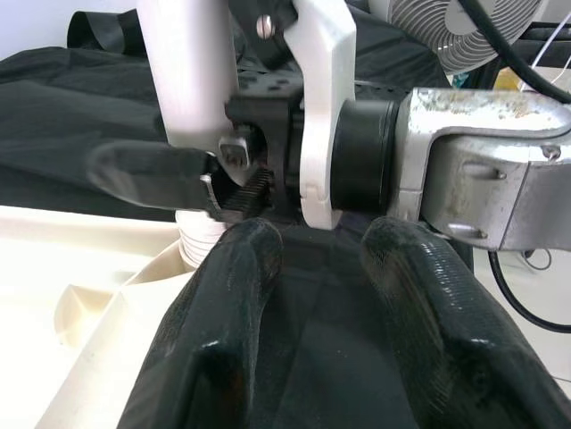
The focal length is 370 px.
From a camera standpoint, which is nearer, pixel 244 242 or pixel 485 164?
pixel 244 242

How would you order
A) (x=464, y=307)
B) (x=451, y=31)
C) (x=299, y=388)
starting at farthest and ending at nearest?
(x=451, y=31)
(x=299, y=388)
(x=464, y=307)

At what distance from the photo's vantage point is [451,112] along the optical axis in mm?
118

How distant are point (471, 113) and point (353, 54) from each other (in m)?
0.046

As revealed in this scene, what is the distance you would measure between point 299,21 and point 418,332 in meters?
0.096

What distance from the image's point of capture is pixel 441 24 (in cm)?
50.7

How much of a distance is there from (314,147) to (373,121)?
2.3cm

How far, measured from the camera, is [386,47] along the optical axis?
0.512m

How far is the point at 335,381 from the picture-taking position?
0.224 m

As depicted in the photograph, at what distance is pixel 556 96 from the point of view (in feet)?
0.394

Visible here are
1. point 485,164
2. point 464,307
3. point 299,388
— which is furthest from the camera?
point 299,388

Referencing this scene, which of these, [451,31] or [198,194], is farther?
[451,31]

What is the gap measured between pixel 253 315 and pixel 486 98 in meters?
0.106

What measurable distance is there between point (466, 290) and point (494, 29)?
11.1 centimetres

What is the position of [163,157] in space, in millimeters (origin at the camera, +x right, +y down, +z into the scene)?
(-49, -22, 142)

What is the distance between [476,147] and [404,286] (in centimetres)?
6.2

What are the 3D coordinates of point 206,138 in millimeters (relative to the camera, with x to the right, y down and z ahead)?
(-34, -31, 149)

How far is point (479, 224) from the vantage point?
0.392 ft

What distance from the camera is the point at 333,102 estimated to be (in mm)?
124

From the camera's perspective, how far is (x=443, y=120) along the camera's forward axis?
0.380ft

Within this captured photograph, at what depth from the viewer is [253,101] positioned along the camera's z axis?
0.136m

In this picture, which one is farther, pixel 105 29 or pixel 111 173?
pixel 105 29

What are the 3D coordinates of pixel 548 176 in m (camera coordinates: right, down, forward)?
(0.076, -0.011, 0.106)
